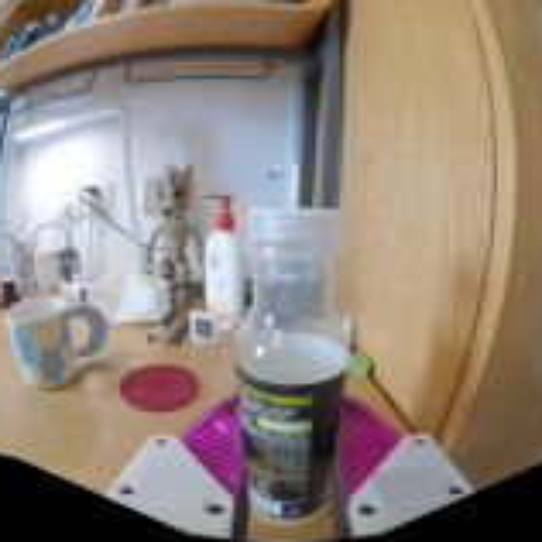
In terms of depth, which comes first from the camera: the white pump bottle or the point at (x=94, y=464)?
point at (x=94, y=464)
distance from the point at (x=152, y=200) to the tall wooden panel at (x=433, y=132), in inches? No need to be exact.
21
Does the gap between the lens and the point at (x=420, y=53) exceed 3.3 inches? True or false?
True
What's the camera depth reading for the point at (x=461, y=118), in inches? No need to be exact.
7
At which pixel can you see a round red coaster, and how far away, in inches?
(x=159, y=389), 11 inches
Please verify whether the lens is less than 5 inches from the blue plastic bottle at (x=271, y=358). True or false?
Not in this picture
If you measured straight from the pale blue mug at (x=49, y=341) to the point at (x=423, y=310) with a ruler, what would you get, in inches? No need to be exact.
14
